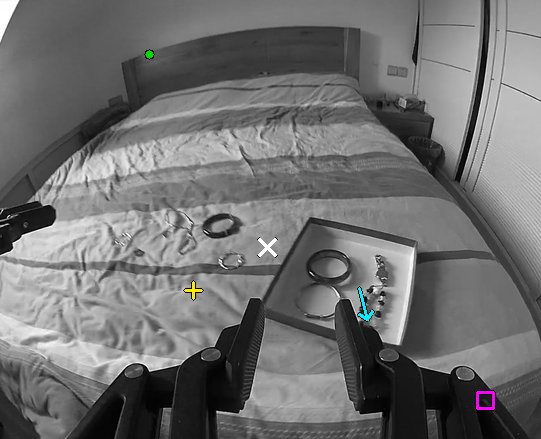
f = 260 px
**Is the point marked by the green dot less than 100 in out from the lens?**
yes

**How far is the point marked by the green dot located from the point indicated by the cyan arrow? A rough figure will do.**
about 88 in

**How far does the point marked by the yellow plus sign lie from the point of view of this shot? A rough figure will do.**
about 16 in

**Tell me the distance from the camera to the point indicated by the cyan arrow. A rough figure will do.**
about 13 in

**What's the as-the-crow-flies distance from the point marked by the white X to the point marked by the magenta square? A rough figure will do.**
about 17 in

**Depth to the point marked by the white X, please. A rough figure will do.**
about 19 in

